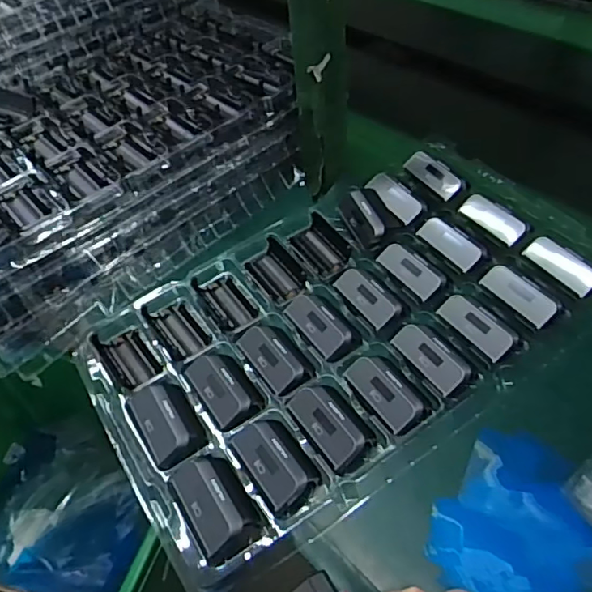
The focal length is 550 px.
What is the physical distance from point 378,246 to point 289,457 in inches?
10.40

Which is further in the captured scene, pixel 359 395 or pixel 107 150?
pixel 107 150

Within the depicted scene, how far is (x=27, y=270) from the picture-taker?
0.539 metres

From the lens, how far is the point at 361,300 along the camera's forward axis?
55.5 cm

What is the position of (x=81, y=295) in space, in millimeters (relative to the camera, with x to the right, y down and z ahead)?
(-230, -1, 591)

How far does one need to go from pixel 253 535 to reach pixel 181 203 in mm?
359

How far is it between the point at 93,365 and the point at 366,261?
0.982ft

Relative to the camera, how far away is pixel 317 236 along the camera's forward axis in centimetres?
63.0

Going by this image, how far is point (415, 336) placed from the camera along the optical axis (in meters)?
0.517

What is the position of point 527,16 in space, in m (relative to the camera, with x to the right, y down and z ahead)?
(0.465, -0.561, 1.111)

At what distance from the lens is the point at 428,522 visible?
0.446m

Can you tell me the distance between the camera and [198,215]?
643 millimetres

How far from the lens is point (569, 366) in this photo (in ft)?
1.649

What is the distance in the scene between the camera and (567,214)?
58.2 cm

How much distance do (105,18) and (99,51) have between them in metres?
0.043

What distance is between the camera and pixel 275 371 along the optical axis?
1.676ft

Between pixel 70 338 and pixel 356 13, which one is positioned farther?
pixel 356 13

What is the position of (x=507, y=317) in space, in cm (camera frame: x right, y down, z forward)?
(20.5, 2.1, 53.6)

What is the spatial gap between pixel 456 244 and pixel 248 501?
13.44 inches

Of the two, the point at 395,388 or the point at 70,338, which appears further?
the point at 70,338

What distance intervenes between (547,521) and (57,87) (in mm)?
743

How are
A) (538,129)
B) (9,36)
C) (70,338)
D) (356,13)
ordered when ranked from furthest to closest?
(356,13)
(538,129)
(9,36)
(70,338)

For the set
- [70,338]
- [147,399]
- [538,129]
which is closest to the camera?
[147,399]
